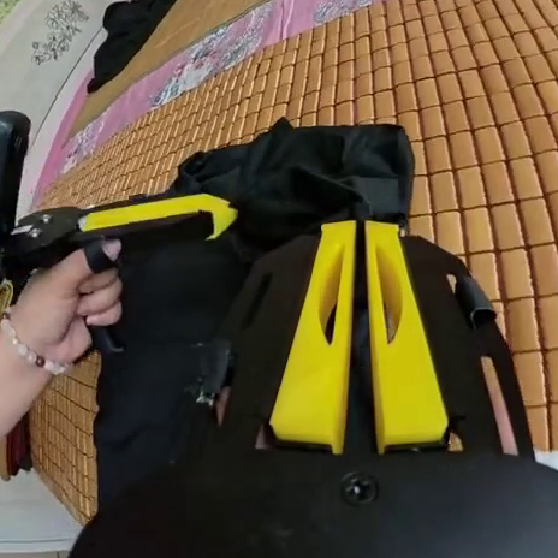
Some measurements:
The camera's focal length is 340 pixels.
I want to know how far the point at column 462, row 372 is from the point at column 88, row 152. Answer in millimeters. roughly 1005 millimeters
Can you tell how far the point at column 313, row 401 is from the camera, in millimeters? 68 millimeters, roughly.
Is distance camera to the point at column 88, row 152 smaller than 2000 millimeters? Yes
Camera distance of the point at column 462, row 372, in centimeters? 6.5 centimeters, roughly.
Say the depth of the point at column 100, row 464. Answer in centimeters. About 42.5 centimeters.
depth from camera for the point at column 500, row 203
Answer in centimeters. I'd say 20.5 centimeters.
